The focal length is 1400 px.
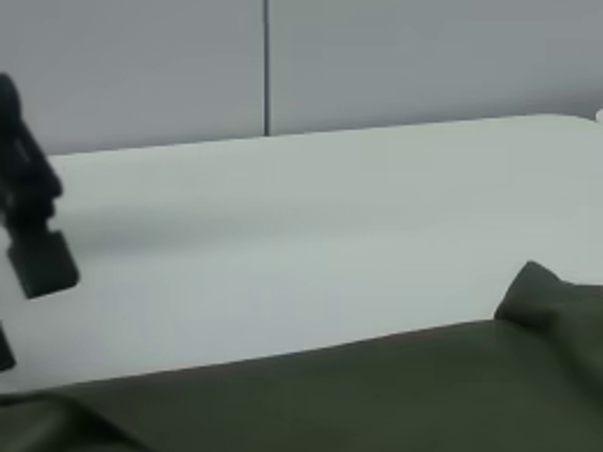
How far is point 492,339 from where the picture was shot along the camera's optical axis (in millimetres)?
535

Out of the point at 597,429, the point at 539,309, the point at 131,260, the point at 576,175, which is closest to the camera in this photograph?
the point at 597,429

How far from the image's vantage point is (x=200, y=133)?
83.7cm

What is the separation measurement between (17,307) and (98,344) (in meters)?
0.06

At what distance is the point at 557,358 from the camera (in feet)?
1.71

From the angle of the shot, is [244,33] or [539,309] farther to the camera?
[244,33]

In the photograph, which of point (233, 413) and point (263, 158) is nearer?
point (233, 413)

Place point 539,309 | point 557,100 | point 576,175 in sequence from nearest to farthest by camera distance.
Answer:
point 539,309
point 576,175
point 557,100

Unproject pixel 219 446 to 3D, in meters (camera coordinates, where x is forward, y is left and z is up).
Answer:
(0.458, 0.027, -0.071)

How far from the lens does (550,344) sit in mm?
533

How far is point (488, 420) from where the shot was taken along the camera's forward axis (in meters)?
0.48

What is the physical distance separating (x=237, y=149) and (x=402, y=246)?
18.8cm

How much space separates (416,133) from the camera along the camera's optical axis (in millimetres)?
853

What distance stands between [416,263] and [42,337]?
17.5 cm

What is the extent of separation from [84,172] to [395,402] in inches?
13.25

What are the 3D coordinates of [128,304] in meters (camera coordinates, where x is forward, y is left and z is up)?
(0.599, 0.074, -0.034)

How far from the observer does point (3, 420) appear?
1.541 ft

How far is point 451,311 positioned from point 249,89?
0.962 ft

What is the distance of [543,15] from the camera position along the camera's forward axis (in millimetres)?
887

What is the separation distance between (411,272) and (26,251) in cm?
20.6

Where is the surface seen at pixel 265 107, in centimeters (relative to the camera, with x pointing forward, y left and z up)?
(84.7, 2.2, 7.2)

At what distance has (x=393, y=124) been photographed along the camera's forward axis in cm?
87.7

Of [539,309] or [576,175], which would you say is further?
[576,175]
